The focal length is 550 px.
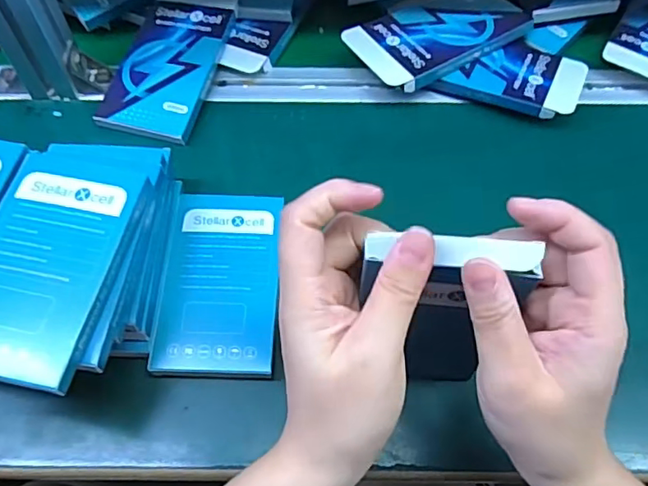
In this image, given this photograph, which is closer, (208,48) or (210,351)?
(210,351)

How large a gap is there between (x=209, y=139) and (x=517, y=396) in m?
0.315

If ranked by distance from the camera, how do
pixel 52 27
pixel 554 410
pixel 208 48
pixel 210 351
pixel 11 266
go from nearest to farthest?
pixel 554 410 → pixel 11 266 → pixel 210 351 → pixel 52 27 → pixel 208 48

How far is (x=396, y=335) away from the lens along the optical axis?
0.762 feet

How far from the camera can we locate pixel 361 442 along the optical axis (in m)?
0.232

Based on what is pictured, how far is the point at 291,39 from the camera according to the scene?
0.513 m

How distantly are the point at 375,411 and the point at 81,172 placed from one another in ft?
0.759

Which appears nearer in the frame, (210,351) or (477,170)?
(210,351)

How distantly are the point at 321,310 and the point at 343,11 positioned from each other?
0.377 m

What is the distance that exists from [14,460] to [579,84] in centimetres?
49.7

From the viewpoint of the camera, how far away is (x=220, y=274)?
37.7 centimetres

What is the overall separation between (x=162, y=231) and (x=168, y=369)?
9.6 cm

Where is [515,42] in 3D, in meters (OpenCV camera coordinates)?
(0.169, -0.177, 0.492)

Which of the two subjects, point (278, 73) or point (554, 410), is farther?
point (278, 73)

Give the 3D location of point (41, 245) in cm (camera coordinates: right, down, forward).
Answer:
(-16.0, 0.2, 30.8)

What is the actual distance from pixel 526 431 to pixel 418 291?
0.078m

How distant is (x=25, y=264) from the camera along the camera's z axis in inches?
11.90

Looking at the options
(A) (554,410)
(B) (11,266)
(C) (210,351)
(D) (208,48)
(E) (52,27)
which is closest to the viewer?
(A) (554,410)

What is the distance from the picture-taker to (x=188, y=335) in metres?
0.352

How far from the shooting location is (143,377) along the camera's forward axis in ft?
1.142

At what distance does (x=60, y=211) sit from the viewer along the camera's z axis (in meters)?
0.318

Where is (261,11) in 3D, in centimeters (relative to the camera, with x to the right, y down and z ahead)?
(-5.6, -20.6, 49.6)

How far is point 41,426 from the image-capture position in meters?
0.331
